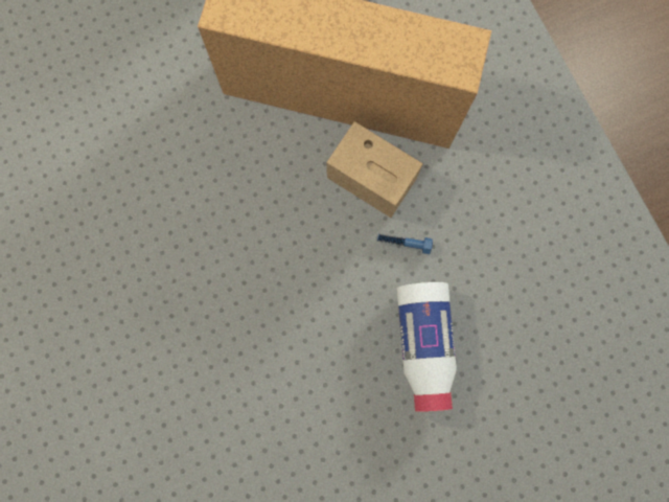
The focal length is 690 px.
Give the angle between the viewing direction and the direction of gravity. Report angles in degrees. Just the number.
10
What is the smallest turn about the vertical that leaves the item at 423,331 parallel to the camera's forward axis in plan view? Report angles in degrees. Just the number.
5
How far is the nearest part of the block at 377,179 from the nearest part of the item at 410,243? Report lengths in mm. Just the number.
15
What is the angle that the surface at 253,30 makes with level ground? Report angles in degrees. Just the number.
0
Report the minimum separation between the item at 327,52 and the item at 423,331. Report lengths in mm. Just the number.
125
